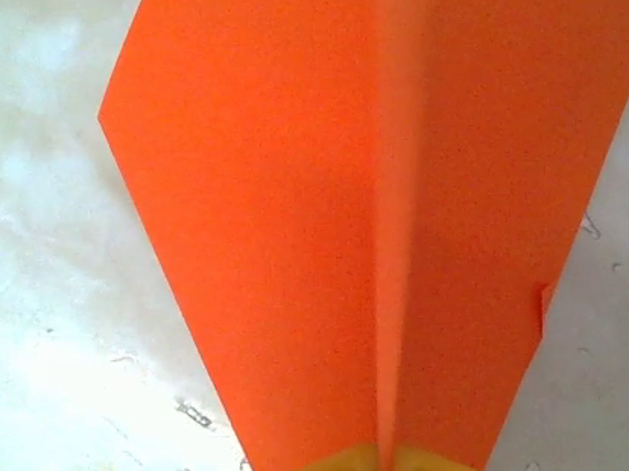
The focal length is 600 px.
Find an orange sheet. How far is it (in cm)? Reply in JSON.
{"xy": [371, 81], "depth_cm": 11.8}
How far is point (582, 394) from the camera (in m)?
0.12
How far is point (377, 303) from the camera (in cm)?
11.9
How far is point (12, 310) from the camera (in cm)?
12.2
